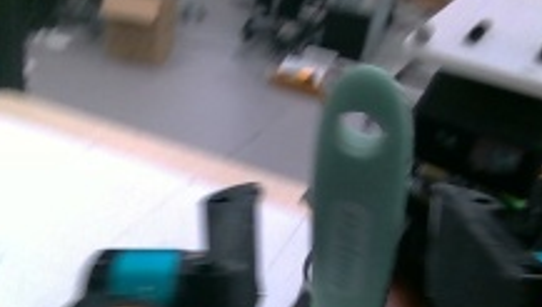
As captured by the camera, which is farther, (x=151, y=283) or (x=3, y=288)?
(x=3, y=288)

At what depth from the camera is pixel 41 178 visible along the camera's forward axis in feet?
1.750

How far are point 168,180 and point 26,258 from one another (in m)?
0.181

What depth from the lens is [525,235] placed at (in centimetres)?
17.1

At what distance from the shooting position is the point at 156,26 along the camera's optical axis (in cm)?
285.3

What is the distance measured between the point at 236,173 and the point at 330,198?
0.526 metres

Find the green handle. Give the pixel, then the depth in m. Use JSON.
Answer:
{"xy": [358, 268], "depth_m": 0.104}

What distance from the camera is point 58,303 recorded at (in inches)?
15.04

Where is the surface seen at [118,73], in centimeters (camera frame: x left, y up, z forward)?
(74.8, 38.7, 275.7)

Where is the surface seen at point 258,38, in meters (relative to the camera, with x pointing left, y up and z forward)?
(0.079, 0.771, 3.781)

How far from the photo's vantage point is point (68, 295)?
390 millimetres

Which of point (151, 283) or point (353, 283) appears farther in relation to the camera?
point (353, 283)

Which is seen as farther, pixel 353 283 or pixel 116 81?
pixel 116 81

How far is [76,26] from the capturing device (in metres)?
3.386

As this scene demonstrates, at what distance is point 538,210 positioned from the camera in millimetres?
178

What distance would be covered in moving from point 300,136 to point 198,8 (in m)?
1.954

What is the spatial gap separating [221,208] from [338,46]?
339.0 centimetres

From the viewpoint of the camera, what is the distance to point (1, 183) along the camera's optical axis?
51.2 centimetres
